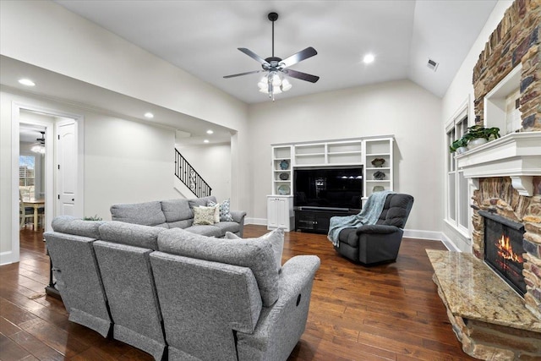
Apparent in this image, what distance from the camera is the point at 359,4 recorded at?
10.7ft

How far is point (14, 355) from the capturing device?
1873 mm

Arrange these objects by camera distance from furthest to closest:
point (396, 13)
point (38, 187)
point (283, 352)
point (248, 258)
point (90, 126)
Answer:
point (38, 187)
point (90, 126)
point (396, 13)
point (283, 352)
point (248, 258)

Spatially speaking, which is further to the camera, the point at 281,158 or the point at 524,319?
the point at 281,158

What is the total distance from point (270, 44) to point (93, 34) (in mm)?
2506

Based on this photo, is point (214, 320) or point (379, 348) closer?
point (214, 320)

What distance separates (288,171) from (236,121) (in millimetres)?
1875

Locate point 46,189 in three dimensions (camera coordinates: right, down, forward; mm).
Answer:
(-4531, 188, 5324)

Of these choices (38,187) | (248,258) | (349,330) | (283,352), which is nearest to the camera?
(248,258)

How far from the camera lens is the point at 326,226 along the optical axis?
598 cm

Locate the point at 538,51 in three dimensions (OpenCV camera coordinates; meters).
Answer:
(1.83, -0.88, 1.80)

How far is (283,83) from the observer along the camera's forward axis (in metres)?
3.81

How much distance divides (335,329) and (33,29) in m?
4.48

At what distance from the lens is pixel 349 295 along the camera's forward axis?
2.84 m

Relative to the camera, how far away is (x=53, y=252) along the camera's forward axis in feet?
7.38

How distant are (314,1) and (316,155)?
366 centimetres

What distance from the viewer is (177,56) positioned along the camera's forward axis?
4.53 m

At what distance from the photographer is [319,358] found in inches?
73.0

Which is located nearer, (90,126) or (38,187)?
(90,126)

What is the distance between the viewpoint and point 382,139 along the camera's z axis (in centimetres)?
559

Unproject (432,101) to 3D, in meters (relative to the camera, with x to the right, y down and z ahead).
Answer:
(3.32, -1.63, 5.38)

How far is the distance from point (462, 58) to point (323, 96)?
3.15 m

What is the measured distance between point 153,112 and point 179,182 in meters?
2.41
